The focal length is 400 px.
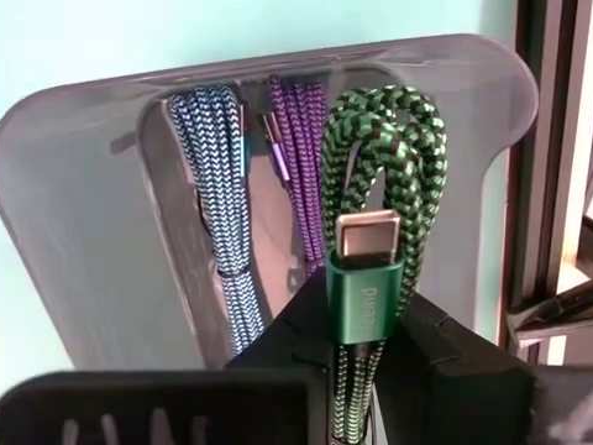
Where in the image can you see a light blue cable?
[216, 173]

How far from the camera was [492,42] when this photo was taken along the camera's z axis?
162 millimetres

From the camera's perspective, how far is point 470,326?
0.225 meters

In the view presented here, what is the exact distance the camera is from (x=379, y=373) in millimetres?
83

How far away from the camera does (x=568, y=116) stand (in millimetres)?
168

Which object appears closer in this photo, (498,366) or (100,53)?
(498,366)

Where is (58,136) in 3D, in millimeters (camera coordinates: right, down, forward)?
(-100, -36, 173)

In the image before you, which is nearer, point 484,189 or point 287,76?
point 287,76

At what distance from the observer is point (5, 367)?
0.711ft

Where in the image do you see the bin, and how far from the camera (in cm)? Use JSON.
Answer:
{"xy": [85, 210], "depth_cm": 18.6}

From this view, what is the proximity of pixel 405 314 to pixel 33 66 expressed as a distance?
172 millimetres

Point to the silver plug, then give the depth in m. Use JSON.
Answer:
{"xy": [368, 235], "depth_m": 0.073}

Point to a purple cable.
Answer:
(292,124)

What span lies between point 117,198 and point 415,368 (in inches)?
6.37

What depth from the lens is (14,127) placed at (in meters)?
0.169

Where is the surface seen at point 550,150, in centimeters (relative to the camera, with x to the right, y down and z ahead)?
(11.6, -3.3, 17.5)

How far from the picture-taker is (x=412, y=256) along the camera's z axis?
0.251ft

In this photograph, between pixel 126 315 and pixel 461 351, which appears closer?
pixel 461 351

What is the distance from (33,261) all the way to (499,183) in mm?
224

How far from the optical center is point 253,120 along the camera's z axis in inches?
6.48

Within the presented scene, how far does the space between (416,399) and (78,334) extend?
0.195 meters

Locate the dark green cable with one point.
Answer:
[382, 147]
